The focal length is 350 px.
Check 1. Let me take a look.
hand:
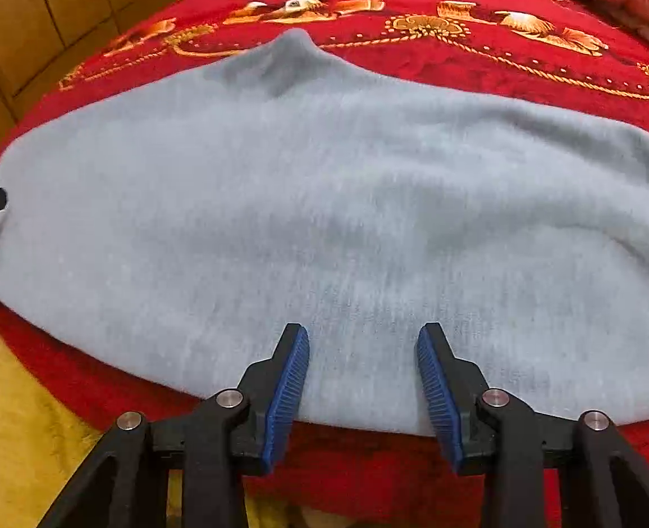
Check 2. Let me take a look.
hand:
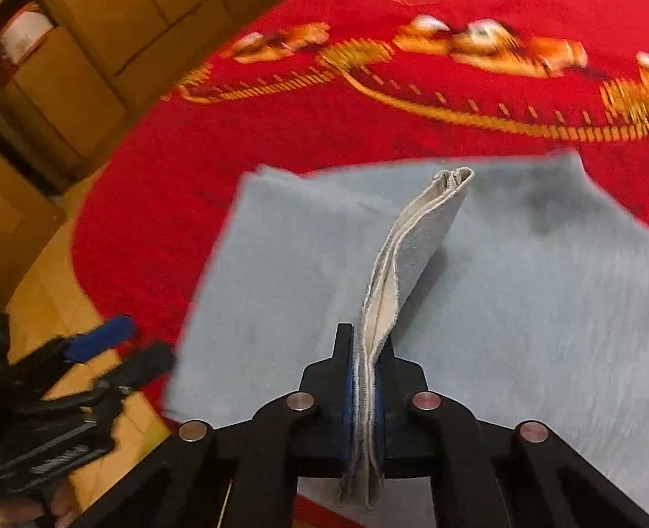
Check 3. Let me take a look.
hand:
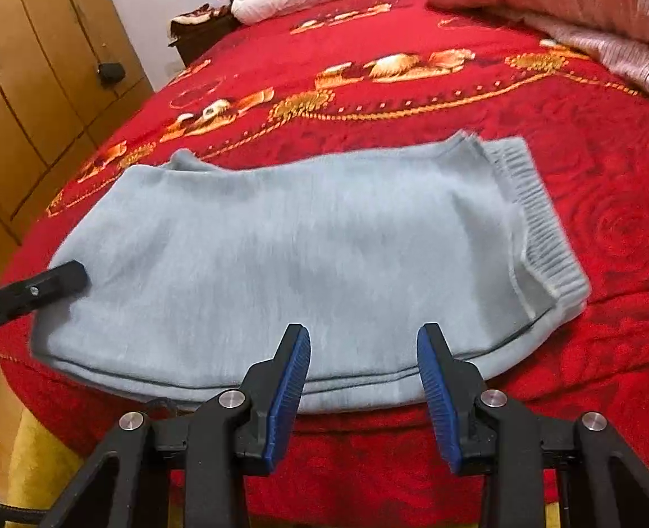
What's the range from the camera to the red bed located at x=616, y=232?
0.147 meters
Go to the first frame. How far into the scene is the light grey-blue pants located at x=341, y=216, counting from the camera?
0.141 meters
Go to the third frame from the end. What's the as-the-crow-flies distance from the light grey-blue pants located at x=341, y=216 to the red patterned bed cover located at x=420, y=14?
0.295 meters
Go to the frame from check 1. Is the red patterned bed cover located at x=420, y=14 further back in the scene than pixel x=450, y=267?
yes
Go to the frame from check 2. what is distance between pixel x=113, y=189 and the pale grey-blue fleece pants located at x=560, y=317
0.468 meters
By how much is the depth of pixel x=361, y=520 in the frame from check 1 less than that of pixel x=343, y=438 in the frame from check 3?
0.050 meters
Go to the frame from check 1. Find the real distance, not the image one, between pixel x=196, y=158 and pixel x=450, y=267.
0.146 meters
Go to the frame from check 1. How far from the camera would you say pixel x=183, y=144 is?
0.188 meters
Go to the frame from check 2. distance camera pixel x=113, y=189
0.375 meters
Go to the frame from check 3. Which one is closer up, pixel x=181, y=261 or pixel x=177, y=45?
pixel x=181, y=261
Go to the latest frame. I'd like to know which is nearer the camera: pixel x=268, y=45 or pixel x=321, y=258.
pixel x=321, y=258
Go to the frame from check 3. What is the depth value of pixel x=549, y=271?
0.127 meters
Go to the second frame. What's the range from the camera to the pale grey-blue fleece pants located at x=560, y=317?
0.139 meters
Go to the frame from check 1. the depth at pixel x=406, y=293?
0.124 meters
